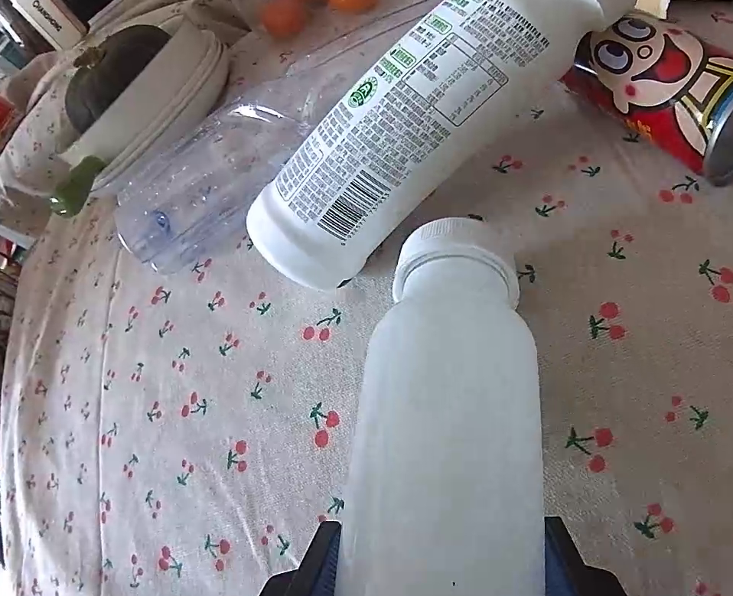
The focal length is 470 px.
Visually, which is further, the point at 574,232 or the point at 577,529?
the point at 574,232

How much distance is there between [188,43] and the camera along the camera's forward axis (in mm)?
308

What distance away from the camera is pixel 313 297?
0.203 m

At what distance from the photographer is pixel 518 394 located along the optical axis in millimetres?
107

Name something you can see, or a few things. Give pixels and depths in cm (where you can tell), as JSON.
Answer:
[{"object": "labelled white bottle", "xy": [439, 110], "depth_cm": 14.0}, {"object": "clear crushed bottle", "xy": [210, 179]}, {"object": "red cartoon can", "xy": [684, 95], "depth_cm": 12.0}]

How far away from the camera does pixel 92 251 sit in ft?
1.155

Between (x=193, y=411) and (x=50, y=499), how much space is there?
153 mm

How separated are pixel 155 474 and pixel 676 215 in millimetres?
253

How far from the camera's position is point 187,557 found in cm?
17.5

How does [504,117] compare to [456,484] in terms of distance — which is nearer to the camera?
[456,484]

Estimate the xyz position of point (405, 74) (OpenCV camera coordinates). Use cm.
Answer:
(0.9, -7.2, 13.9)

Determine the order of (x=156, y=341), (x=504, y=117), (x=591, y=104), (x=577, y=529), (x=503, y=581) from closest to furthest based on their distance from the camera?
(x=503, y=581)
(x=577, y=529)
(x=504, y=117)
(x=591, y=104)
(x=156, y=341)

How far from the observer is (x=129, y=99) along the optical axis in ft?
0.944

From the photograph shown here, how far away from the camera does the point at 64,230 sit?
16.02 inches

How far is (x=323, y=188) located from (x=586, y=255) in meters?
0.094

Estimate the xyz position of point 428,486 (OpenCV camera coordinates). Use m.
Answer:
(0.012, 0.039, 0.091)

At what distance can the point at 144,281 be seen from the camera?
28.3cm

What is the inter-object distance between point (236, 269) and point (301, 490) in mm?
121
